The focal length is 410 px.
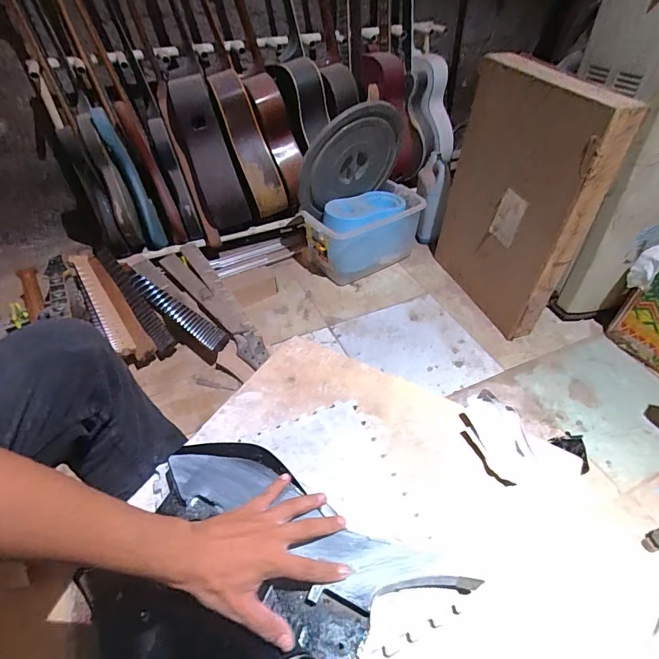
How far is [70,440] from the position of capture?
44.7cm

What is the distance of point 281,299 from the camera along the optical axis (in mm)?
1439

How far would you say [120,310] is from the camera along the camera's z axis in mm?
1265

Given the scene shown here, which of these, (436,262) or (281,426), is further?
(436,262)

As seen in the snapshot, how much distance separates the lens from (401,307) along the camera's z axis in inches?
54.72

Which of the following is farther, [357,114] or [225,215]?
[225,215]

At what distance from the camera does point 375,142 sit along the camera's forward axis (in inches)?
51.15

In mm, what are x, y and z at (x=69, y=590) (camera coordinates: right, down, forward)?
(-526, 528, 820)

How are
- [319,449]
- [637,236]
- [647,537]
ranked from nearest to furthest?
1. [319,449]
2. [647,537]
3. [637,236]

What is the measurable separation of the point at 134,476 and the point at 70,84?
4.388 feet

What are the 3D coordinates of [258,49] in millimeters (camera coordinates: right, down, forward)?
(-252, -1000, 1450)

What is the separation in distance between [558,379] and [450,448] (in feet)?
2.447

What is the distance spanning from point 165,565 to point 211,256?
53.19 inches

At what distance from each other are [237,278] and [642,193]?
120.0 cm

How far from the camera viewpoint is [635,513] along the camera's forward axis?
0.913m

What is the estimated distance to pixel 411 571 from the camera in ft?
1.439

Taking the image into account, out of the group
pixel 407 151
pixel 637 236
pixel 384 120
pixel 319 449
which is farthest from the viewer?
pixel 407 151

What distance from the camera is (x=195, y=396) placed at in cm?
113.8

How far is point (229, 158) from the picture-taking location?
4.519 feet

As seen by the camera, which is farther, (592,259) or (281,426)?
(592,259)

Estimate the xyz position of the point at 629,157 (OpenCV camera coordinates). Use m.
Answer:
(0.727, -0.416, 0.984)

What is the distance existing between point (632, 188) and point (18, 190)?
6.518 feet

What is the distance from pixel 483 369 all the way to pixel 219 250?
3.482 feet
